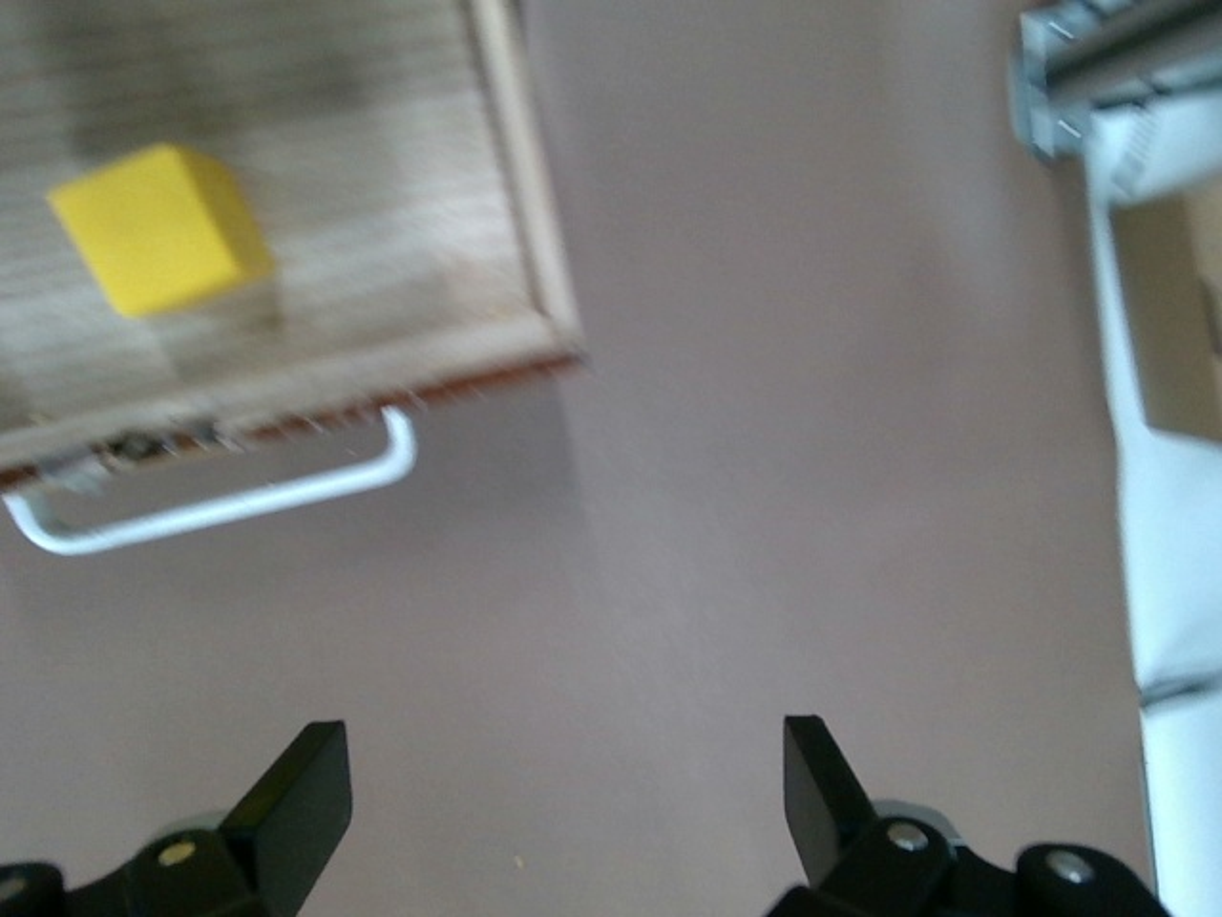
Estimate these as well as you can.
Check whether the block near [157, 232] measures more than 5 centimetres from side to side.
yep
